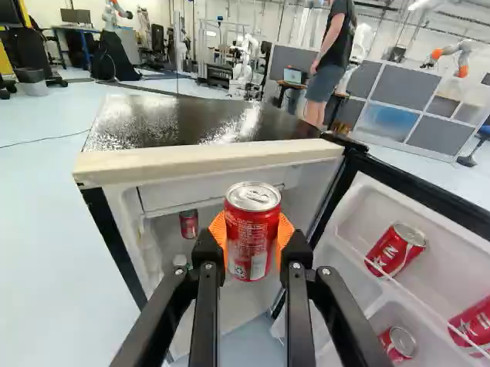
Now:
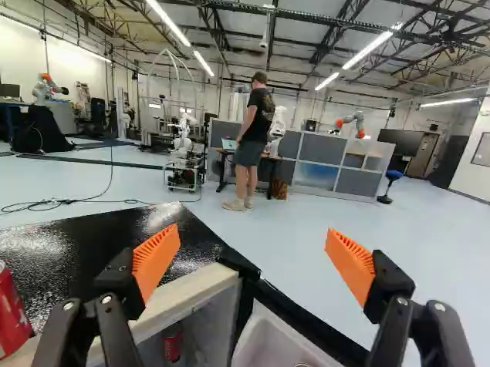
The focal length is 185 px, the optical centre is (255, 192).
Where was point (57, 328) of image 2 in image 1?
on the gripper
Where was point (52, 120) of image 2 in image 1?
[121, 47]
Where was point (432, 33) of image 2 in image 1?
out of view
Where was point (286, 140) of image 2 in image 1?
[360, 73]
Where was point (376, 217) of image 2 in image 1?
[452, 178]
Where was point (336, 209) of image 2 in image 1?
[403, 162]
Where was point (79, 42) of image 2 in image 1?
out of view
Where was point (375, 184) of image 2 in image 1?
[461, 141]
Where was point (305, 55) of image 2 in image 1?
out of view
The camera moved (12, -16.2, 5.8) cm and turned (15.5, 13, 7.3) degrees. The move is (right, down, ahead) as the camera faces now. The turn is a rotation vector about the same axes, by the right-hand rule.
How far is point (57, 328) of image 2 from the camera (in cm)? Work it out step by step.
Same point in image 1: it moves with the camera, so can't triangulate
Depth by eye ≈ 8.6 cm
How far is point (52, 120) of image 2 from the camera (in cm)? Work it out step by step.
Same point in image 1: (121, 47)
Lens distortion: too large to triangulate
Depth by eye ≈ 395.3 cm
